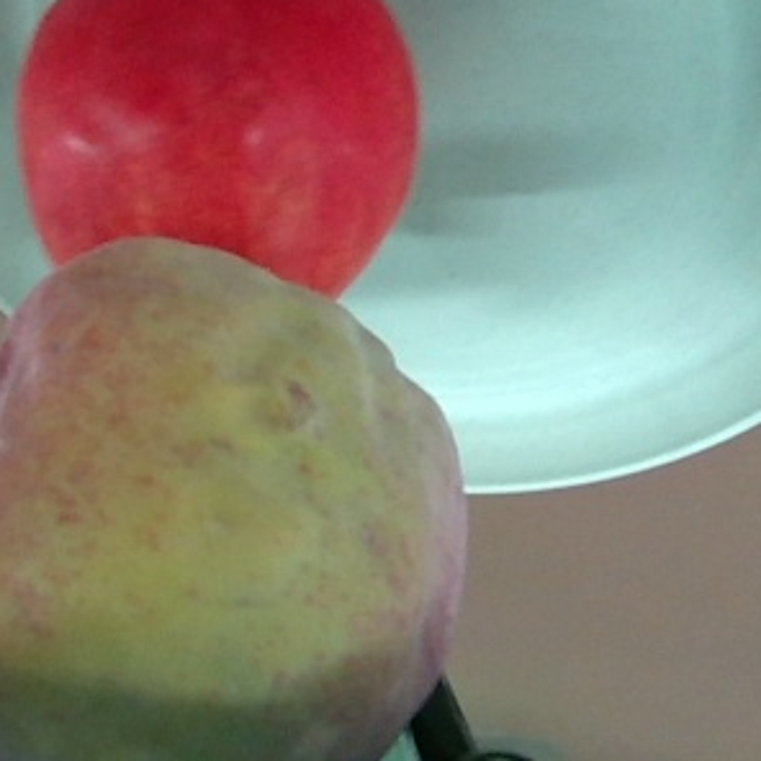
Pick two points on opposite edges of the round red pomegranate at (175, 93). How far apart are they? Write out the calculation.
Actual size ≈ 7.5 cm
Opposite edges: (22, 75), (418, 124)
Size in pixels = √((418 - 22)² + (124 - 75)²) = 399 px
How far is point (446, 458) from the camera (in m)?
0.13
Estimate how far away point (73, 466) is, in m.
0.10
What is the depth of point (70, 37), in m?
0.17
